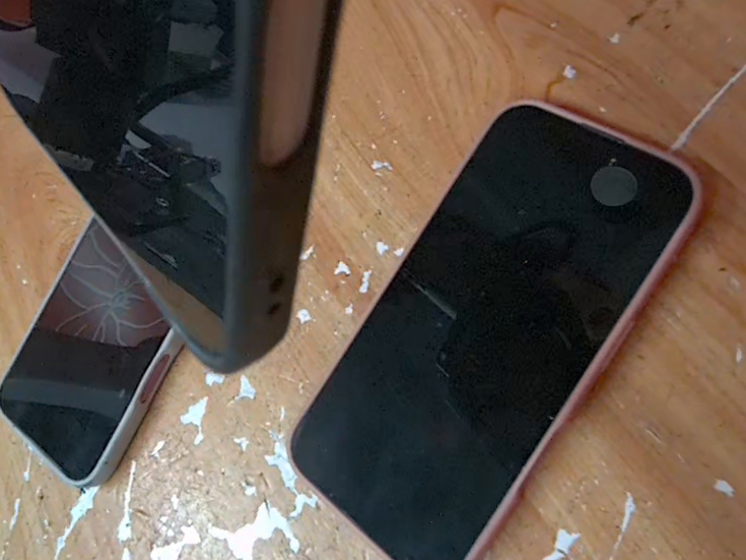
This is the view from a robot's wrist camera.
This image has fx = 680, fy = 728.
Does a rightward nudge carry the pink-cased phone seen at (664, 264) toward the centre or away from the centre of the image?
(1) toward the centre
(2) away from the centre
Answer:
2
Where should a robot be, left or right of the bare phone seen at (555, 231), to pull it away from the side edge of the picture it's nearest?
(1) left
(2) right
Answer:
1
